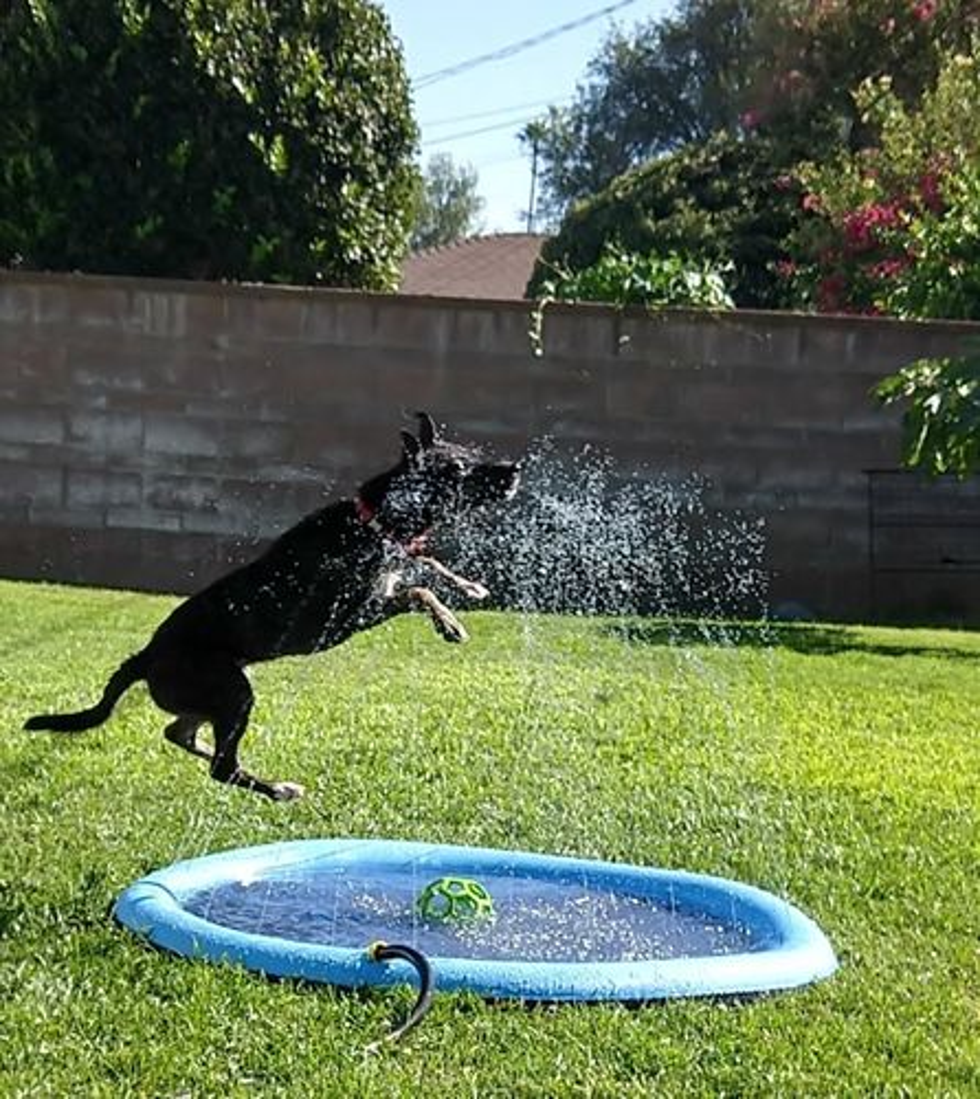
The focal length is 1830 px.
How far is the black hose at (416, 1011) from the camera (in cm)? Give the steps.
Endpoints: (378, 942), (375, 1051)
Real size ≈ 23.6 cm
Size in pixels = √((378 - 375)² + (1051 - 942)²) = 109 px
Depth = focal length · real size / size in pixels = 1830 · 23.6 / 109 = 396.2 cm
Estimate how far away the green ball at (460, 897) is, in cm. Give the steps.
Endpoints: (417, 900), (492, 900)
Real size ≈ 19.9 cm
Size in pixels = 492 - 417 = 75 px
Depth = focal length · real size / size in pixels = 1830 · 19.9 / 75 = 485.6 cm
